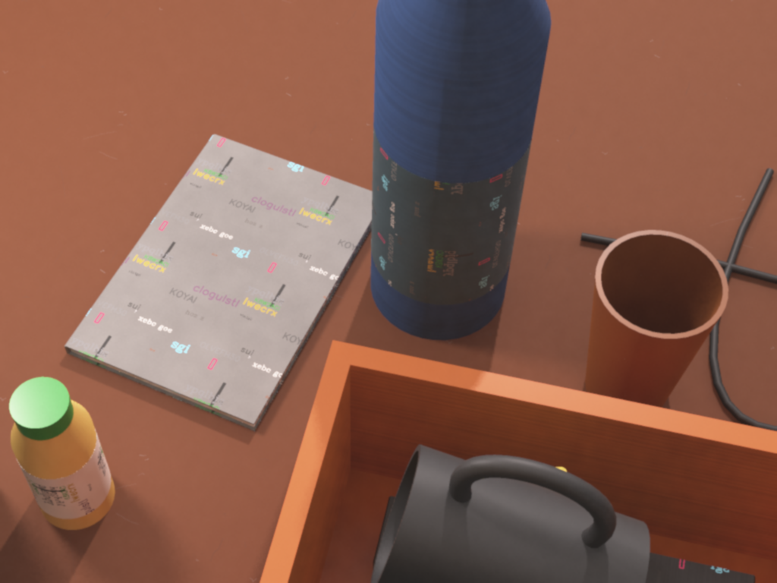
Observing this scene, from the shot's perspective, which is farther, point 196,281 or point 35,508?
point 196,281

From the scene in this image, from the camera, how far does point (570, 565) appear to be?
56.2 cm

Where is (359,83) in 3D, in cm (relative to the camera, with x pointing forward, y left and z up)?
(93.0, 2.1, 15.1)

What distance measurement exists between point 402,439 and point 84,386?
20.9cm

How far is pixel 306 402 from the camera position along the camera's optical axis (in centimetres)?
77.7

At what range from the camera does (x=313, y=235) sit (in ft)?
2.750

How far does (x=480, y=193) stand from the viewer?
0.689 metres

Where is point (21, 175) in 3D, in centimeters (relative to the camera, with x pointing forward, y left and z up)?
(87.3, 25.1, 7.9)

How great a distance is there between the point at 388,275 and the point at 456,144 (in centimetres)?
14.1

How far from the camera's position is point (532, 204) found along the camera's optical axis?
869mm

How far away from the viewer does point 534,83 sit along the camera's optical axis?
64.3 centimetres

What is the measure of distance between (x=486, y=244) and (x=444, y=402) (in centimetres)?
11.3

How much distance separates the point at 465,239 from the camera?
2.362 ft

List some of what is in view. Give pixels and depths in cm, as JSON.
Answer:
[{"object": "book", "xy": [228, 281], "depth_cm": 81.6}, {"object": "mug", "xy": [504, 526], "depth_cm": 56.4}]

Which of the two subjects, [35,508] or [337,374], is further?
[35,508]

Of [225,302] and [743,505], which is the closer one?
[743,505]

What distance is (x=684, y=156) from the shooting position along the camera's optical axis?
2.942ft

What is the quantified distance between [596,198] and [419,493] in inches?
14.53
